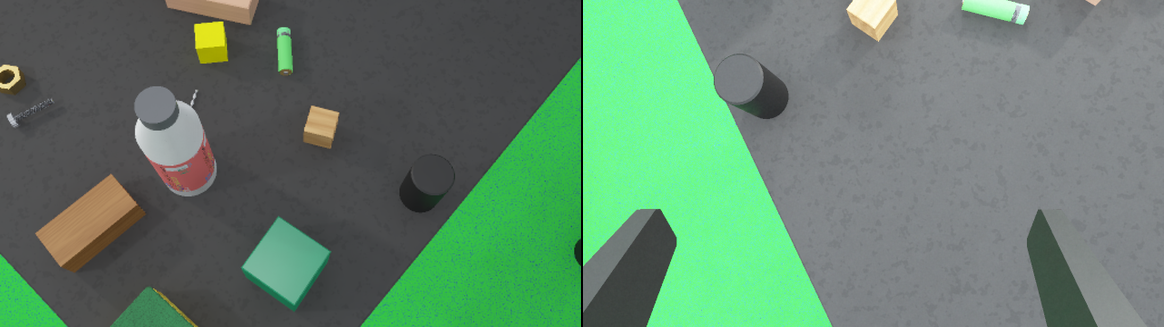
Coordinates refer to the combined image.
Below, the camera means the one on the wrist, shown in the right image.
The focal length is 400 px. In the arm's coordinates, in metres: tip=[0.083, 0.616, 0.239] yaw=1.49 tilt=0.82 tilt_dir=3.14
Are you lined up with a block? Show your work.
Block: at (872, 15)
Going straight down, the gripper lands at: (896, 203)
Error right in the image ≈ -0.016 m
Error up in the image ≈ 0.145 m
Image right, in the arm's axes = (cos(yaw), sin(yaw)) = (cos(1.49), sin(1.49)) = (0.081, 0.997)
Image up, in the arm's axes = (-sin(yaw), cos(yaw)) = (-0.997, 0.081)
Move = error right × image right + error up × image up = -0.016 × (0.081, 0.997) + 0.145 × (-0.997, 0.081) = (-0.146, -0.004) m
New position = tip + move = (0.083, 0.616) + (-0.146, -0.004) = (-0.063, 0.612) m
Distance to move = √((-0.146)² + (-0.004)²) = 0.146 m
Lined up (within 0.02 m)? 0.146 ≥ 0.02, so no
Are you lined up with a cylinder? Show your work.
Cylinder: at (750, 86)
Going straight down, the gripper lands at: (896, 203)
Error right in the image ≈ -0.099 m
Error up in the image ≈ 0.084 m
Image right, in the arm's axes = (cos(yaw), sin(yaw)) = (cos(1.49), sin(1.49)) = (0.081, 0.997)
Image up, in the arm's axes = (-sin(yaw), cos(yaw)) = (-0.997, 0.081)
Move = error right × image right + error up × image up = -0.099 × (0.081, 0.997) + 0.084 × (-0.997, 0.081) = (-0.092, -0.092) m
New position = tip + move = (0.083, 0.616) + (-0.092, -0.092) = (-0.009, 0.524) m
Distance to move = √((-0.092)² + (-0.092)²) = 0.130 m
Lined up (within 0.02 m)? 0.130 ≥ 0.02, so no
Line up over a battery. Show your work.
Battery: at (998, 9)
Going straight down, the gripper lands at: (896, 203)
Error right in the image ≈ 0.080 m
Error up in the image ≈ 0.151 m
Image right, in the arm's axes = (cos(yaw), sin(yaw)) = (cos(1.49), sin(1.49)) = (0.081, 0.997)
Image up, in the arm's axes = (-sin(yaw), cos(yaw)) = (-0.997, 0.081)
Move = error right × image right + error up × image up = 0.080 × (0.081, 0.997) + 0.151 × (-0.997, 0.081) = (-0.144, 0.092) m
New position = tip + move = (0.083, 0.616) + (-0.144, 0.092) = (-0.061, 0.708) m
Distance to move = √((-0.144)² + 0.092²) = 0.171 m
Lined up to begin with (within 0.02 m)? 0.171 ≥ 0.02, so no
